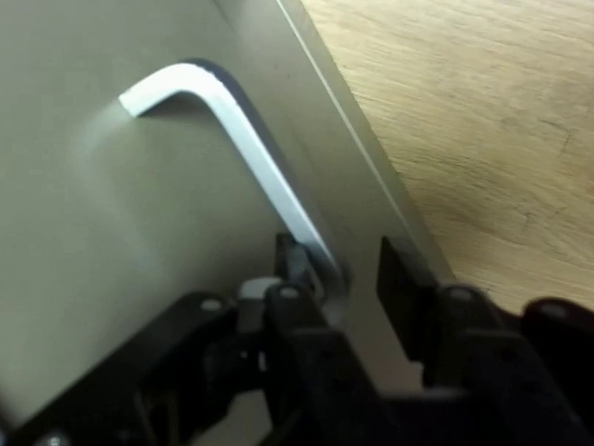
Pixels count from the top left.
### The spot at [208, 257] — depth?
16.2 centimetres

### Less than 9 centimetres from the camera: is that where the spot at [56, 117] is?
Nope

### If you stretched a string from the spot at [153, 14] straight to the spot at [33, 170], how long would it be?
9.0 centimetres

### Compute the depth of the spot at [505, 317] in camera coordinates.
13.5 centimetres

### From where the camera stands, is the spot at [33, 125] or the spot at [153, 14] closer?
The spot at [33, 125]

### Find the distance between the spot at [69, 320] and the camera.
11.8 centimetres

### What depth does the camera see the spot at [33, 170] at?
12.2 centimetres

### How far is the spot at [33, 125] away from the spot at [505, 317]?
12.2 centimetres

